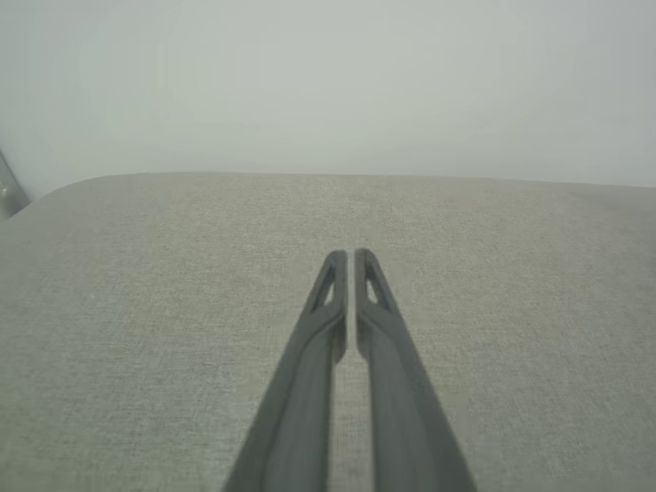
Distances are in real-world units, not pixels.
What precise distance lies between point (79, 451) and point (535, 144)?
751mm

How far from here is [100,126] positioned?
25.51 inches

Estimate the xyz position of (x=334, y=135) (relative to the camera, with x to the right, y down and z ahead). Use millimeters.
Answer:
(12, -208, 627)

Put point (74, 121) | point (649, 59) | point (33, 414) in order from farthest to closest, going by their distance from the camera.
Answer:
point (74, 121) > point (649, 59) > point (33, 414)

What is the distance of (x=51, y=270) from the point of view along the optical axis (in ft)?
1.03

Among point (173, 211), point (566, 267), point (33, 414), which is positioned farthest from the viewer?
point (173, 211)

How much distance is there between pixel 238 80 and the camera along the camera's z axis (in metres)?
0.58

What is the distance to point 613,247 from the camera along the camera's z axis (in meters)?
0.31

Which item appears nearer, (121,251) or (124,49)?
(121,251)

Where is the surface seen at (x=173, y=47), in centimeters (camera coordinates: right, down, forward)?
(-25.1, -32.3, 55.5)

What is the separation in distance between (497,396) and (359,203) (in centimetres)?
25.2

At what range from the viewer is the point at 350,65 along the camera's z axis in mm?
551

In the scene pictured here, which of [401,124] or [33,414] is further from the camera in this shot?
[401,124]

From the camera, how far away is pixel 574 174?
643 millimetres

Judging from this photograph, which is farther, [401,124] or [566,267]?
[401,124]

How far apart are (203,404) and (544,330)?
0.24 meters

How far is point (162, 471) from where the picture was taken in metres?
0.18

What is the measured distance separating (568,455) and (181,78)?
693mm

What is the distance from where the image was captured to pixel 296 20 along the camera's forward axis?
518mm

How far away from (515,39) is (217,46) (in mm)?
490

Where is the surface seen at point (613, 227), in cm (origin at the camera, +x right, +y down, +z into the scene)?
(32.4, -2.1, 34.3)

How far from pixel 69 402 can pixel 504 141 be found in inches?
27.62

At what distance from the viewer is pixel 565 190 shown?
1.418 feet
